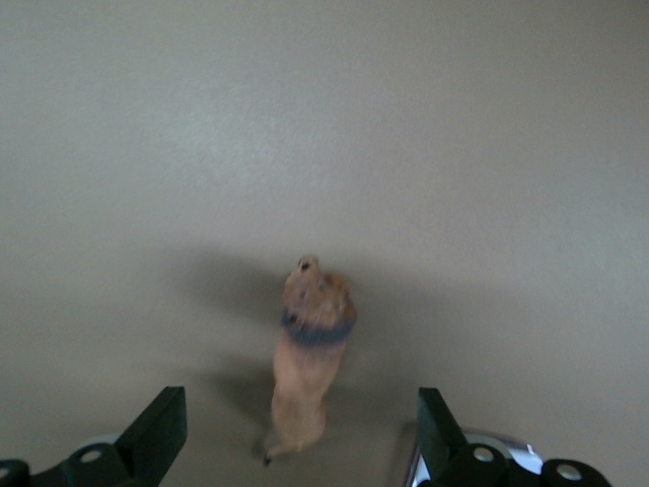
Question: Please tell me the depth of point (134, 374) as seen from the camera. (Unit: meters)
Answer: approx. 0.225 m

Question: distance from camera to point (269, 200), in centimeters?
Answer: approx. 22.2 cm

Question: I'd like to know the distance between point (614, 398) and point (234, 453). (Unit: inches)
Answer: approx. 9.5 in

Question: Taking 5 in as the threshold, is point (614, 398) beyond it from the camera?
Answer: yes

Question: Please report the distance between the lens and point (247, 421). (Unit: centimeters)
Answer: approx. 23.3 cm

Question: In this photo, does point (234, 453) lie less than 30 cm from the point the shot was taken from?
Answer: yes

